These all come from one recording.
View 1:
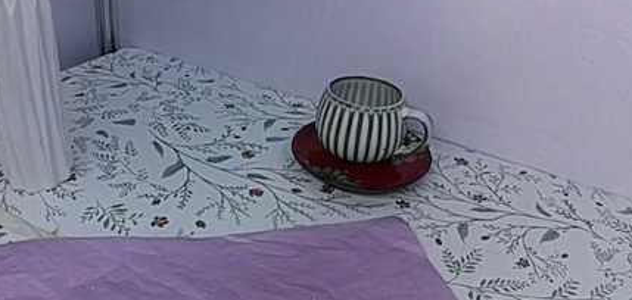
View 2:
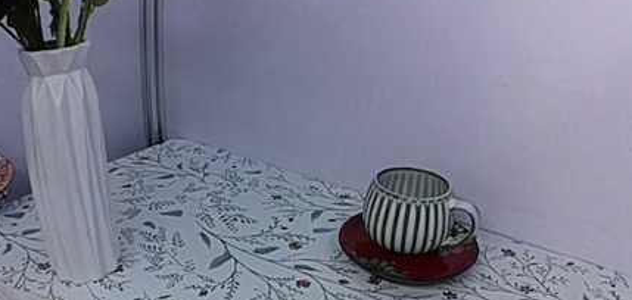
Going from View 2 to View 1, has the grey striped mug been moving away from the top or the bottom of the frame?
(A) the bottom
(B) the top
A

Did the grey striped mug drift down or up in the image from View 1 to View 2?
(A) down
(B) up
A

